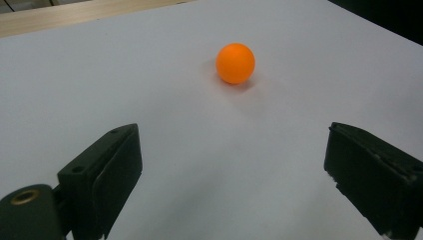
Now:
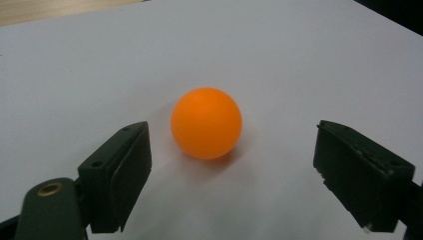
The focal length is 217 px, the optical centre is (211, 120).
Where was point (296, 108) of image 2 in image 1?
[286, 64]
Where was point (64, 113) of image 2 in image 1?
[150, 63]
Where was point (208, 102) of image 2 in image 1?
[237, 48]
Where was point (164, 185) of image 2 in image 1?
[213, 96]
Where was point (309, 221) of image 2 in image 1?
[293, 114]
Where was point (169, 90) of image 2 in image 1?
[207, 53]
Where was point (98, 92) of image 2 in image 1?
[166, 53]
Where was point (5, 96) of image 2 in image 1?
[116, 54]
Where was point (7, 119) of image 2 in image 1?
[121, 65]
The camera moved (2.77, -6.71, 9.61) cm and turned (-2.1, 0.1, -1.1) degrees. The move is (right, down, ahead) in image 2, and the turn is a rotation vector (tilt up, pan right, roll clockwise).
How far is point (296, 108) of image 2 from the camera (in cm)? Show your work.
Match in image 1: (286, 64)
Lens distortion: small
With the camera's turn undone = (286, 64) rotated by (2.1, -0.1, 1.1) degrees = (287, 57)
Shift in y = 57 - 108 = -51 px
Pixels from centre = 57 - 120 = -63 px
Depth = (focal length * move down - pixels from centre * move ahead) / shift = (217 * (-6.71) - (-63) * 9.61) / (-51) = (-1456.07 - (-605.43)) / (-51) = -850.64 / (-51) = 16.7 cm
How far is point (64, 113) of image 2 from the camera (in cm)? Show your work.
Match in image 1: (150, 63)
Lens distortion: small
With the camera's turn undone = (150, 63) rotated by (2.1, -0.1, 1.1) degrees = (150, 53)
Shift in x = 150 - 64 = 86 px
Pixels from centre = 150 - 211 = -61 px
Depth = (focal length * move right - pixels from centre * move ahead) / shift = (217 * 2.77 - (-61) * 9.61) / 86 = (601.09 - (-586.21)) / 86 = 1187.3 / 86 = 13.8 cm
